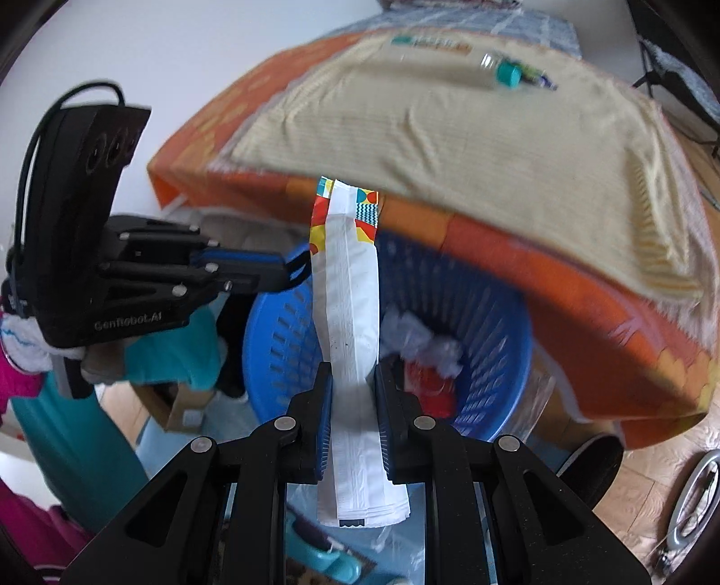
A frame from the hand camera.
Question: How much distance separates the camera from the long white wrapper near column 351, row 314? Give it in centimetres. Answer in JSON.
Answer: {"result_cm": 12}

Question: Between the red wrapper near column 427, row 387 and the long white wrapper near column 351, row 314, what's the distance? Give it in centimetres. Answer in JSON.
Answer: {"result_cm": 29}

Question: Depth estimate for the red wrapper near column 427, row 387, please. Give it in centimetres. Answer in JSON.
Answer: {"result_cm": 36}

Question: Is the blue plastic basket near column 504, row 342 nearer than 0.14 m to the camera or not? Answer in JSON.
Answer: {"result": false}

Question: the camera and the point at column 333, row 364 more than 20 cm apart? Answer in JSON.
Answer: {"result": false}

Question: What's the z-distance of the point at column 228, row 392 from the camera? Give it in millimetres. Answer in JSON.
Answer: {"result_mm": 470}

